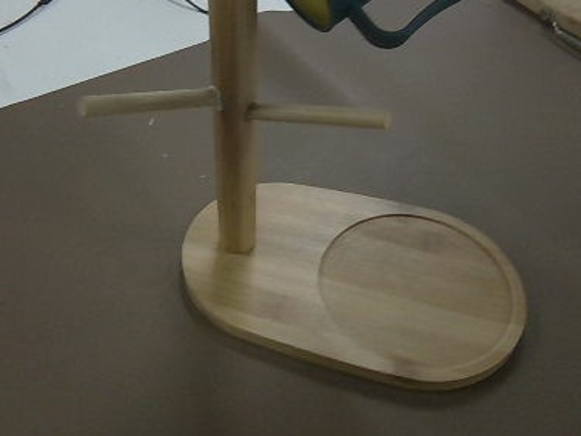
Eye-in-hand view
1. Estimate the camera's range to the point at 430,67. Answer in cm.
~63.2 centimeters
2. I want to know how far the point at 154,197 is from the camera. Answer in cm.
~50.7 centimeters
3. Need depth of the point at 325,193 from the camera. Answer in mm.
~508 millimeters
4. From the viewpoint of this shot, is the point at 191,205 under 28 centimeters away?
no
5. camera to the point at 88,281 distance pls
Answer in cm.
~45.6 centimeters
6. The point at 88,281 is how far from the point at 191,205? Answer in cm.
~9.0 centimeters
